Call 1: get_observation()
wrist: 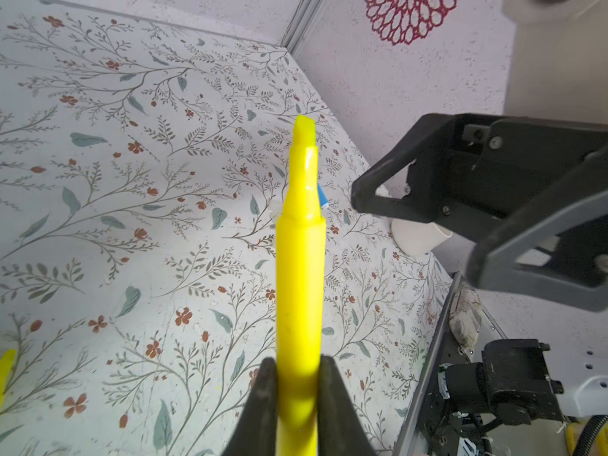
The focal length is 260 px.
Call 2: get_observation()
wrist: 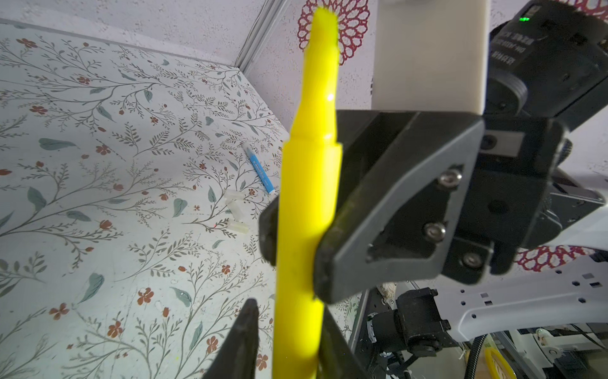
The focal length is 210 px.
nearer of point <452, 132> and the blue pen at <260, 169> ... point <452, 132>
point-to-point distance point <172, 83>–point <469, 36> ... 0.503 m
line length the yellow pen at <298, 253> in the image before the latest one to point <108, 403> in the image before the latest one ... 0.228 m
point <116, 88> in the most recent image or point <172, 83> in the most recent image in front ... point <116, 88> in the most recent image
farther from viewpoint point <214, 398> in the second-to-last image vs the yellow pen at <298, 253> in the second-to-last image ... point <214, 398> in the second-to-last image
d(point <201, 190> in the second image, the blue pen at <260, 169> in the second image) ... 0.142 m
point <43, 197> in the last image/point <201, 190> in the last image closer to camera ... point <43, 197> in the last image
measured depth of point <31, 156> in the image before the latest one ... 0.238 m
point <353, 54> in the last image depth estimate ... 0.604 m
